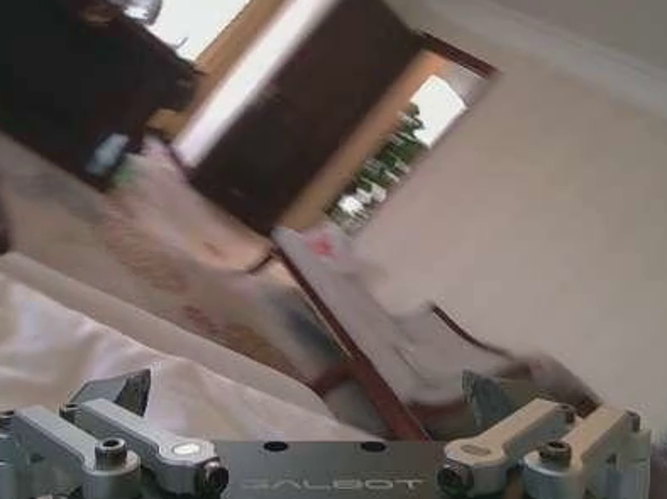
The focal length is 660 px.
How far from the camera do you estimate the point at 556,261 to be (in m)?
3.842

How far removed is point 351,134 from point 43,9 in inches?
115.26

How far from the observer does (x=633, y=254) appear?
3608mm

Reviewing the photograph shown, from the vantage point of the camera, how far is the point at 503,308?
12.832 ft

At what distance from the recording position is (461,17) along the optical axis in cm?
505.8

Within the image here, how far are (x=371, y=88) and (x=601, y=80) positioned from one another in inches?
69.00

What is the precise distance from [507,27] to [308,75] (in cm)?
145.4

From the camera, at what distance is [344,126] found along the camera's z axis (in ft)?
17.449

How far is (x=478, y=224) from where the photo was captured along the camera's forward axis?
4.246 meters

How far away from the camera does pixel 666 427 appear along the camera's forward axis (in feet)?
10.476

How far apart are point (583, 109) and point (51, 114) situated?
3072mm

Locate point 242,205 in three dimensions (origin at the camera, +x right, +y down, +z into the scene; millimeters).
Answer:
(-735, -357, 5315)

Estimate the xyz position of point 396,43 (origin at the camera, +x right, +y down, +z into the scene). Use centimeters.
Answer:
(48.9, -160.9, 516.5)

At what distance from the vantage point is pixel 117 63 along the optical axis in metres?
3.084

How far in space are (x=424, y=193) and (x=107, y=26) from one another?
2423 millimetres

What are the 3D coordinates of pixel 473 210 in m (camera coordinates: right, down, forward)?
(0.882, -0.251, 4.305)

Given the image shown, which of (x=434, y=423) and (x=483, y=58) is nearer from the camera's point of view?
(x=434, y=423)

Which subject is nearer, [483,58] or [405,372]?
[405,372]

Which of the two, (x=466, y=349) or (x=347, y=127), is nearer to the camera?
(x=466, y=349)

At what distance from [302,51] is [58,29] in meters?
2.305

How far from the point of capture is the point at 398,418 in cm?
315.8
